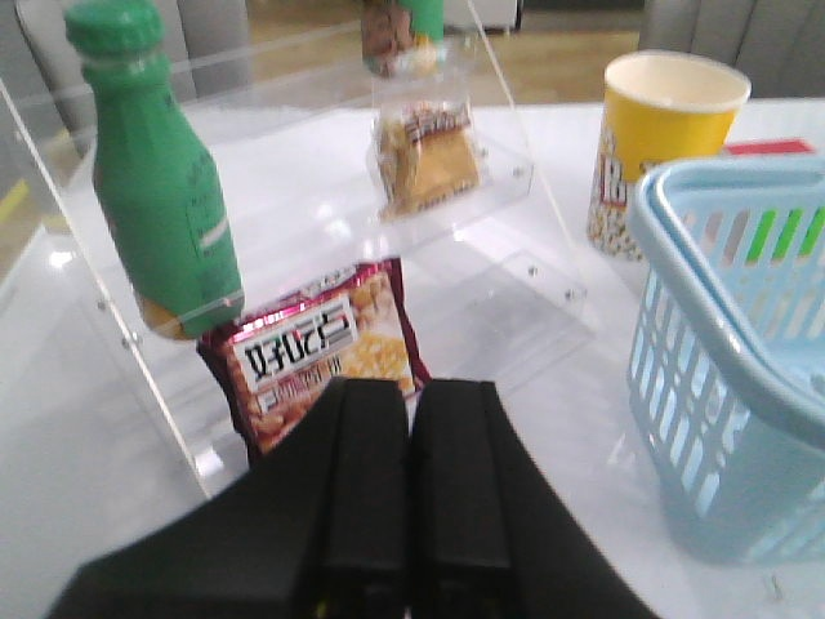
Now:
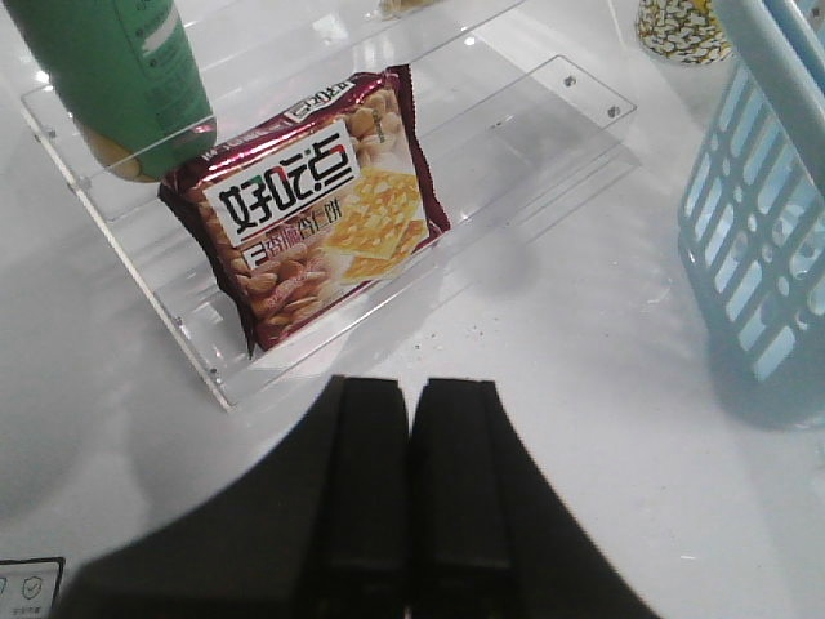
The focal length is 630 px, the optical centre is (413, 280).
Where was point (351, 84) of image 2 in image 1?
[353, 269]
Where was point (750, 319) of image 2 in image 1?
[687, 462]
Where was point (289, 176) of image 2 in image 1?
[301, 337]
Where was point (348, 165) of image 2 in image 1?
[349, 330]
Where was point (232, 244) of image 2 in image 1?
[250, 390]
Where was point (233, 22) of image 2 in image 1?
[256, 221]
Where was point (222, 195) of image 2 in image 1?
[247, 350]
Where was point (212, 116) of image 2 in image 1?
[241, 291]
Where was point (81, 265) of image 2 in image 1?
[110, 418]
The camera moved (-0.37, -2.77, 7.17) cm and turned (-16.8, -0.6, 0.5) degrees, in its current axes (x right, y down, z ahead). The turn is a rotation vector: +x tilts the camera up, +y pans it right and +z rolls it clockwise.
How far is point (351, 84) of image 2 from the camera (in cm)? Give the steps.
Match in image 1: (353, 269)
Lens distortion: small
Without the rotation = (353, 269) rotated by (16.8, 0.6, -0.5) degrees = (356, 78)
Parallax in y = 78 - 84 = -6 px, too small to triangulate
Estimated depth: about 33.2 cm
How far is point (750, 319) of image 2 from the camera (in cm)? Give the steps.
Match in image 1: (687, 462)
Lens distortion: small
Without the rotation = (687, 462) rotated by (16.8, 0.6, -0.5) degrees = (685, 271)
Parallax in x = 685 - 750 = -65 px
Pixels from centre = 685 - 413 = 272 px
Depth = (focal length * move right - pixels from centre * move ahead) / parallax = (630 * (-0.37) - 272 * 7.17) / (-65) = (-233.1 - 1950.24) / (-65) = -2183.34 / (-65) = 33.6 cm
